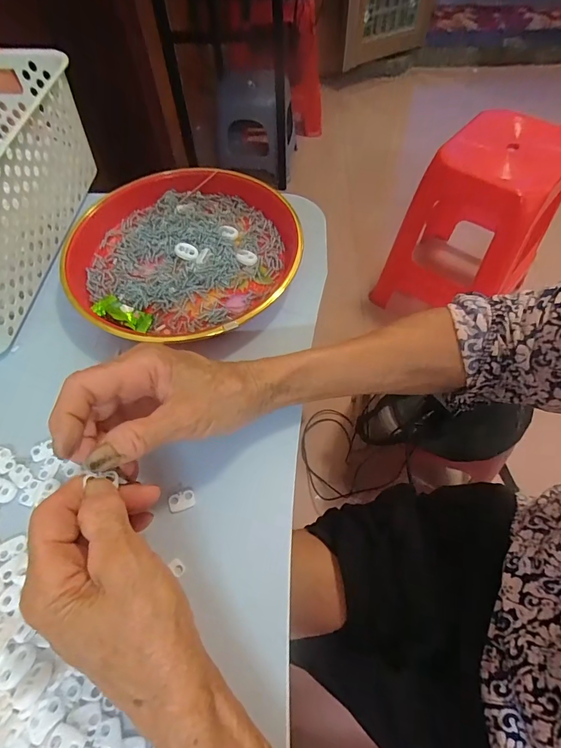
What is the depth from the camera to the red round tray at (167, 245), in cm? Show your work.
Edge pixels: (61, 254), (301, 254)
True size across the line of sight ≈ 23.5 cm
Apparent size = 301 − 61 = 240 px
Focal length ≈ 400 px
Distance from the camera = focal length × true size ÷ apparent size = 400 × 23.5 ÷ 240 = 39.2 cm
